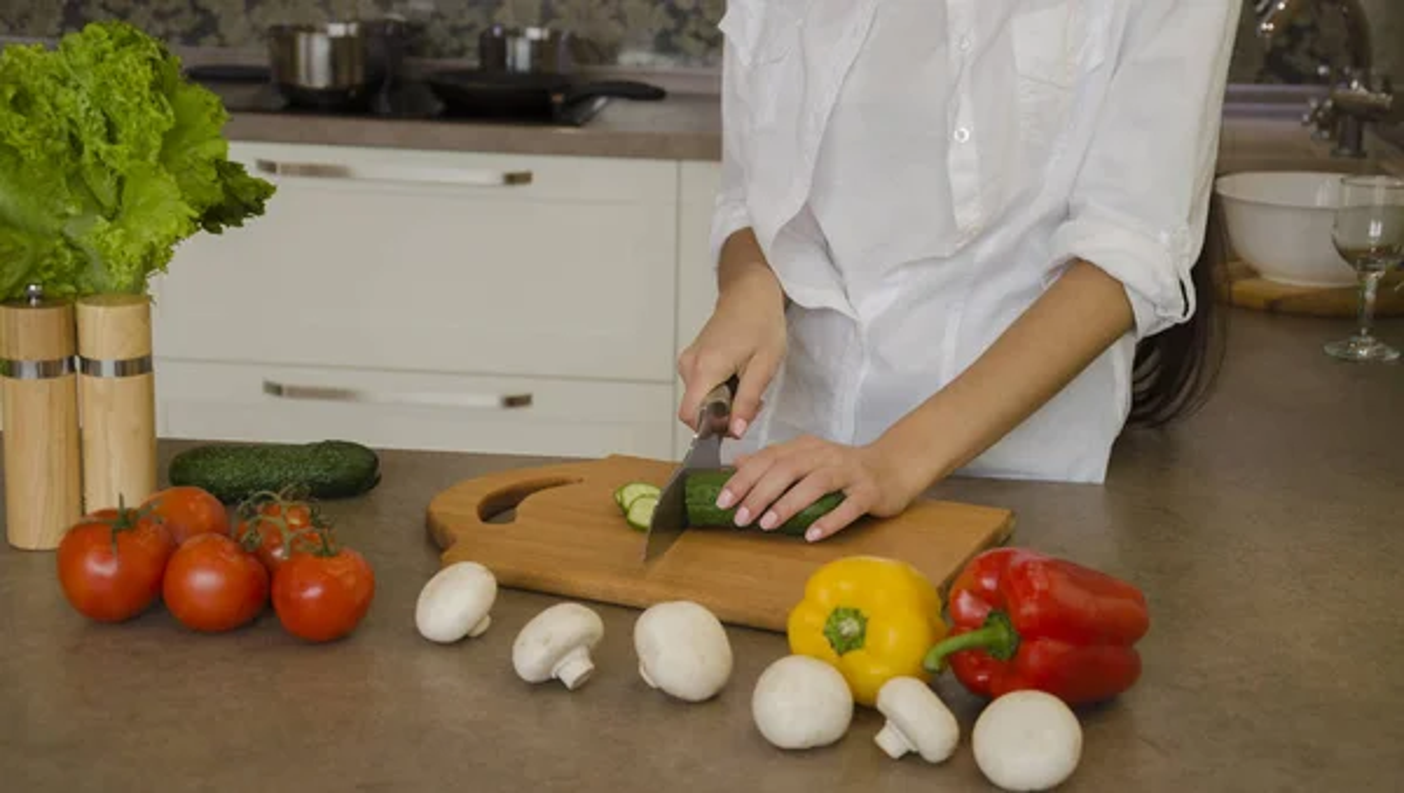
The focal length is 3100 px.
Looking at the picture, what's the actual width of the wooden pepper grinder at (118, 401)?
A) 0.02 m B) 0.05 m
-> B
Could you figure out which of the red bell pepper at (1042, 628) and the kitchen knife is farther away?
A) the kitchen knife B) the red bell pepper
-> A
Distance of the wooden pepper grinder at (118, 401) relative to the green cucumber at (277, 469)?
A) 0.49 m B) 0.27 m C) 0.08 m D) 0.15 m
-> D
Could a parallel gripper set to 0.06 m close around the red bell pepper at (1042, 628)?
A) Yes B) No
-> B
